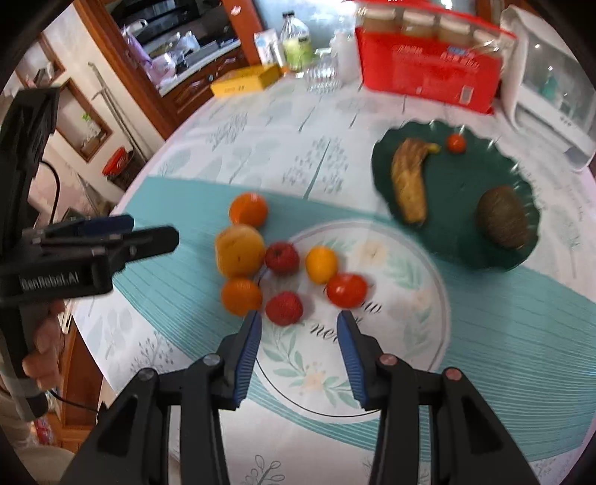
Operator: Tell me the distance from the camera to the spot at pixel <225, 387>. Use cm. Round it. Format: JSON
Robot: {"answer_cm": 7}
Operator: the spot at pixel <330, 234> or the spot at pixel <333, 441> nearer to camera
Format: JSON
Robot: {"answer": "spot at pixel <333, 441>"}
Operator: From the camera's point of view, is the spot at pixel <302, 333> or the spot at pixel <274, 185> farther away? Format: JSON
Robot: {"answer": "spot at pixel <274, 185>"}
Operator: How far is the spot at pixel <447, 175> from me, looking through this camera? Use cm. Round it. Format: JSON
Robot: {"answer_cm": 23}
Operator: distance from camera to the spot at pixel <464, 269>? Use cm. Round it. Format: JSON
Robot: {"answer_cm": 19}
